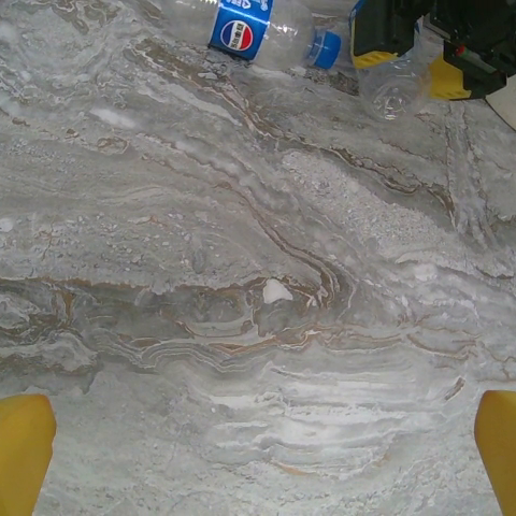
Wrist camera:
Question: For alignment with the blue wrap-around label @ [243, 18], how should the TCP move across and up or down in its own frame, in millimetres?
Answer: Left: 16 millimetres; up: 101 millimetres.

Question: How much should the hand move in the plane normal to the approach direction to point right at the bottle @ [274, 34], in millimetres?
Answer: Right: 10 millimetres; up: 90 millimetres.

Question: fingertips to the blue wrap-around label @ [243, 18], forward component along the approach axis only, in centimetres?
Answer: 32.3 centimetres.

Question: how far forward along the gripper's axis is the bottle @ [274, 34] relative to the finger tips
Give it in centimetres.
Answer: 33.1 centimetres.

